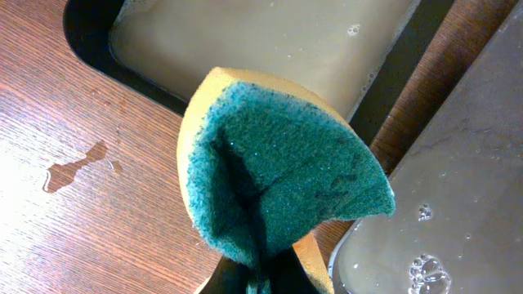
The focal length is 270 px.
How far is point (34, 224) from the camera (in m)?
0.19
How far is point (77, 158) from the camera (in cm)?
19.1
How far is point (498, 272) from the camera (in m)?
0.22
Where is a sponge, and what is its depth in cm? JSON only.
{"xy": [280, 172], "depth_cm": 7.1}
